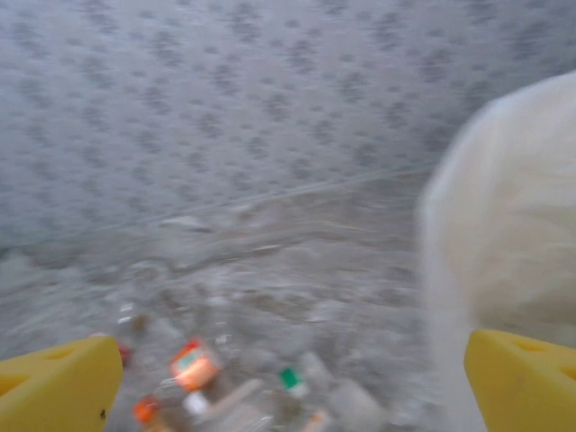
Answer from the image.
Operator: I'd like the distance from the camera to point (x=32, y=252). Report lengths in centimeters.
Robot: roughly 78.7 cm
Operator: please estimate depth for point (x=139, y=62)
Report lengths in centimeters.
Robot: roughly 49.3 cm
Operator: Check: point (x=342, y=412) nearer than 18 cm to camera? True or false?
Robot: false
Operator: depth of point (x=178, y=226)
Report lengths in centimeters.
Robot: roughly 68.9 cm
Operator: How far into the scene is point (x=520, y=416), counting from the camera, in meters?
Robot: roughly 0.073 m
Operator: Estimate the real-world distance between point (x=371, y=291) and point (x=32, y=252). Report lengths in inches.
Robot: roughly 29.8 in
